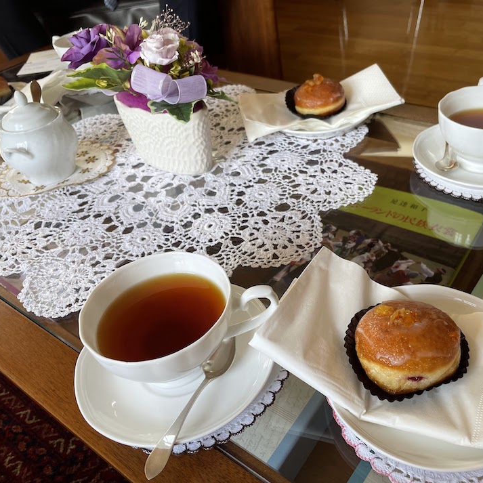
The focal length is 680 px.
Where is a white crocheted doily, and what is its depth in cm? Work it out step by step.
Position in the image: (238, 420)
Edges: (146, 452), (288, 375)
Size in pixels = √((288 - 146)² + (452 - 375)²) = 162 px
Physical size ≈ 10.3 cm
Depth = focal length · physical size / size in pixels = 680 · 10.3 / 162 = 43.2 cm
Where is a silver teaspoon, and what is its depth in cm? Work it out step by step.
Position in the image: (173, 431)
Edges: (147, 478), (232, 337)
Size in pixels = √((232 - 147)² + (478 - 337)²) = 165 px
Physical size ≈ 10.0 cm
Depth = focal length · physical size / size in pixels = 680 · 10.0 / 165 = 41.2 cm
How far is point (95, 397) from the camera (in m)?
0.441
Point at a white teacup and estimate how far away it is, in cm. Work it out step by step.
Position in the image: (186, 355)
Edges: (79, 332), (277, 300)
Size in pixels = √((277 - 79)² + (332 - 300)²) = 201 px
Physical size ≈ 13.0 cm
Depth = focal length · physical size / size in pixels = 680 · 13.0 / 201 = 44.0 cm
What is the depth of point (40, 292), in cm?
55.3
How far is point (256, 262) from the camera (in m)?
0.565
